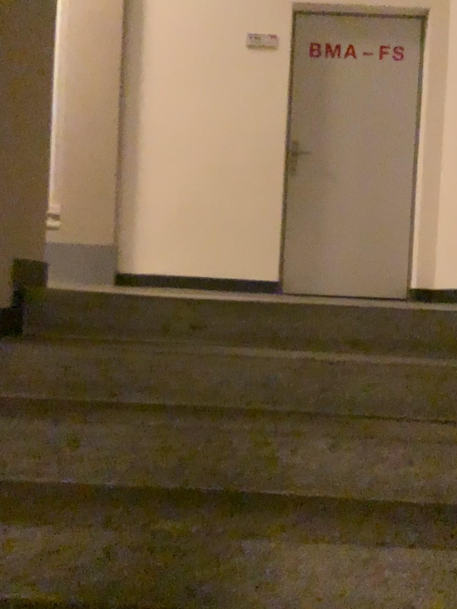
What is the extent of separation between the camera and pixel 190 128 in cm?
474

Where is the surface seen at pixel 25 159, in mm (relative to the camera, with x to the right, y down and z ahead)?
(-653, -464, 2209)

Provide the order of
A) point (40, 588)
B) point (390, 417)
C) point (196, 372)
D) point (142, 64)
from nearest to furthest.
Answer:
point (40, 588), point (390, 417), point (196, 372), point (142, 64)

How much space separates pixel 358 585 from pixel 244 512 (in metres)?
0.29

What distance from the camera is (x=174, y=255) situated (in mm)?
4781

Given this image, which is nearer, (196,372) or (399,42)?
(196,372)

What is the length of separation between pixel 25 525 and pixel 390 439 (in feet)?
2.94

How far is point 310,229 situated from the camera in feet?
15.9

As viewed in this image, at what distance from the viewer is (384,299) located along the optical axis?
2.60m

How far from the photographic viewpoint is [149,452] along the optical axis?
1.74 metres

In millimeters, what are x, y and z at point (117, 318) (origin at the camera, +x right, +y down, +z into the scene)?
(-381, 49, 2362)

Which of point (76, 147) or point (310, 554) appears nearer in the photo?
point (310, 554)

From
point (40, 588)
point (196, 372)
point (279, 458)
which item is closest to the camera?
point (40, 588)

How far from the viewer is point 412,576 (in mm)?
1437

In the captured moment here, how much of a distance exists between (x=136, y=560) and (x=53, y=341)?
0.90 m

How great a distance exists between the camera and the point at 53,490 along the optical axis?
5.42ft

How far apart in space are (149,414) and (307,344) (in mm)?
618

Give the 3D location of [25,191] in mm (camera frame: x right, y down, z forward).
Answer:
(-658, -365, 2229)

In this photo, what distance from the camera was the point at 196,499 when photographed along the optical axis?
1632 millimetres

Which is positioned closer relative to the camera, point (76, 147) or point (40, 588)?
point (40, 588)

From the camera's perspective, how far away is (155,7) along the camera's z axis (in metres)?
4.71

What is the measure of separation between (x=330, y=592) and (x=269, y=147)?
12.1 ft

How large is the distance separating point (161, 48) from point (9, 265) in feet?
9.84
